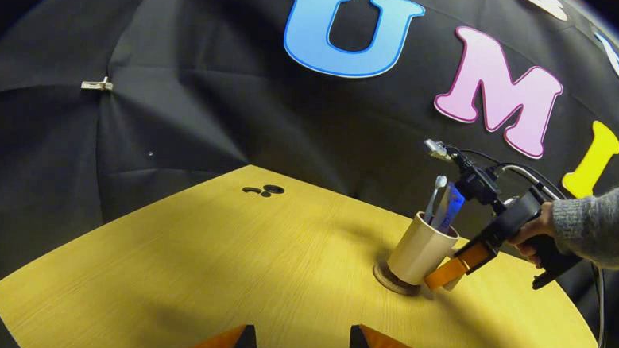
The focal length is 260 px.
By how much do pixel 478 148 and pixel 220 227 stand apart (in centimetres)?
62.4

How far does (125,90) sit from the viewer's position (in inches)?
19.79

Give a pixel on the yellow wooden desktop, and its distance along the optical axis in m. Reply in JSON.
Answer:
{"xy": [214, 267], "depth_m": 0.293}

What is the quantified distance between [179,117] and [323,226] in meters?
0.494

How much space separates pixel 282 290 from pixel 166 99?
0.604 m

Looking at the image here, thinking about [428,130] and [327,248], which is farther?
[428,130]

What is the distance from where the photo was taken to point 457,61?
1.604 ft

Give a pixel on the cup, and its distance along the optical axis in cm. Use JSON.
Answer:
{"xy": [420, 249], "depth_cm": 33.0}

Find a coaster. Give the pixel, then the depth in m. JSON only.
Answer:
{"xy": [390, 282], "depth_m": 0.355}

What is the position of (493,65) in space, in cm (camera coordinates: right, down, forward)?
(44.8, -33.8, 46.0)

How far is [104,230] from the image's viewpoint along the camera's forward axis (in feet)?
0.900

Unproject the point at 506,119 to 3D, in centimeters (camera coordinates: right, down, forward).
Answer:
(49.2, -18.6, 49.3)

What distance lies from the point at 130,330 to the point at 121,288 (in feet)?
0.212

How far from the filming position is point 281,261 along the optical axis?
351 mm

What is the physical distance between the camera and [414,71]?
20.75 inches

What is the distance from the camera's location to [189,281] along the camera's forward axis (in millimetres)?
251

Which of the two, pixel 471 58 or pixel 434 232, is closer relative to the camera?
pixel 434 232

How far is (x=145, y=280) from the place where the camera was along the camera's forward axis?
0.737 feet

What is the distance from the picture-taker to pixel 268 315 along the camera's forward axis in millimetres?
240

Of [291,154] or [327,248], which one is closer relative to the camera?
[327,248]
